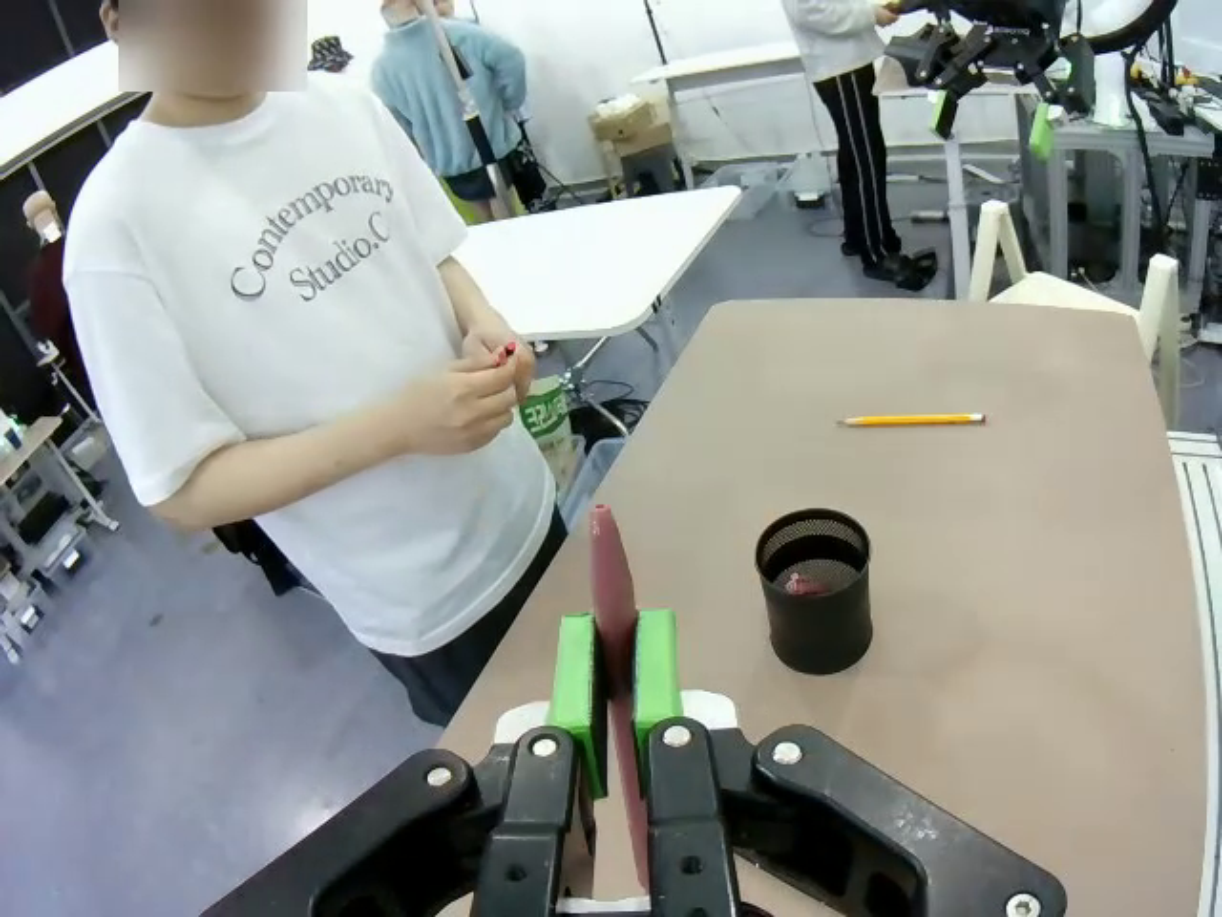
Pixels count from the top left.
Query: How long is the pen holder, as best you can tell?
[A] 6 centimetres [B] 13 centimetres
Result: B
